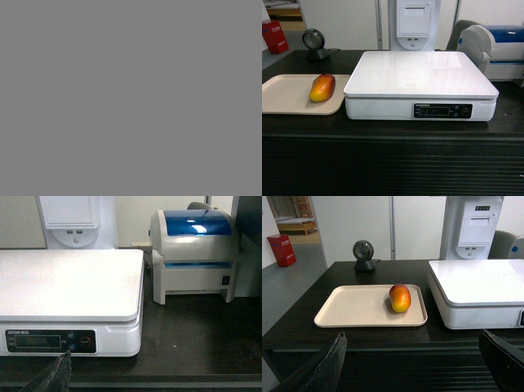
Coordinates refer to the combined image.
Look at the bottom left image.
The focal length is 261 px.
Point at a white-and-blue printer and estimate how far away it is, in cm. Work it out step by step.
Location: (193, 255)
Edge pixels: (150, 254), (238, 251)
Apparent span = sqrt((238 - 150)**2 + (254 - 251)**2) = 88 px
Physical span ~ 16.9 cm
Distance from the camera = focal length * physical span / apparent span = 261 * 16.9 / 88 = 50.1 cm
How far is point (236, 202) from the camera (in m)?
0.514
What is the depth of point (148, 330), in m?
0.479
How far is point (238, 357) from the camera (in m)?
0.415
